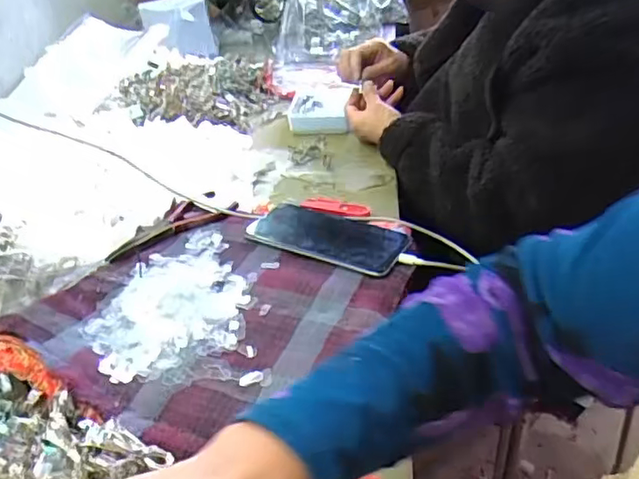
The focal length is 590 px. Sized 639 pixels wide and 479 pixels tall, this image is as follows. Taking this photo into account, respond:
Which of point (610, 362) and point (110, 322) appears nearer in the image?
point (610, 362)

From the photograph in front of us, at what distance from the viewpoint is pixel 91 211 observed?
70.6 cm

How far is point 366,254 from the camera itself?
564 millimetres

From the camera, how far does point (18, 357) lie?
1.394 ft

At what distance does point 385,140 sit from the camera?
78.3 cm

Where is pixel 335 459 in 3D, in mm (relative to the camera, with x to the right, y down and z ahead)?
(7, 96, 257)

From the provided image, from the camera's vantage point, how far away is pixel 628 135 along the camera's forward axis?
0.622m

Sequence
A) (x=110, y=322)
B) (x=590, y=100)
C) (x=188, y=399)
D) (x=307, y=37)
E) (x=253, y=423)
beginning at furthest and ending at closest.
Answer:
1. (x=307, y=37)
2. (x=590, y=100)
3. (x=110, y=322)
4. (x=188, y=399)
5. (x=253, y=423)

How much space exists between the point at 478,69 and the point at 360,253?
0.901 feet

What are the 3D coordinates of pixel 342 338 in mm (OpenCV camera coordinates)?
(19, 82, 481)

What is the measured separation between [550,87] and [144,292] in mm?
457

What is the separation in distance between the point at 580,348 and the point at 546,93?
1.266 ft

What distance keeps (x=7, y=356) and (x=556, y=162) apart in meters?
0.552

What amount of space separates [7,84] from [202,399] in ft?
2.732

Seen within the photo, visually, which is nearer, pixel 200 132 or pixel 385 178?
pixel 385 178

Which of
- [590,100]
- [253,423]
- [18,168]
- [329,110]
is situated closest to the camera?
[253,423]

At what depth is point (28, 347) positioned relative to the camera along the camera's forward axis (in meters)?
0.431

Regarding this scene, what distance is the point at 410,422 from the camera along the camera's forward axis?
0.933ft

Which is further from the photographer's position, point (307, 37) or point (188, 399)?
point (307, 37)

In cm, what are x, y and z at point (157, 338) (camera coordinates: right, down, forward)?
(-13.2, 8.1, 47.9)

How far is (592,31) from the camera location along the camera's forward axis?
1.924 feet

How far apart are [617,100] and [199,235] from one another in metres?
0.455

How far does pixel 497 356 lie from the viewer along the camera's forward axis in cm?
31.3
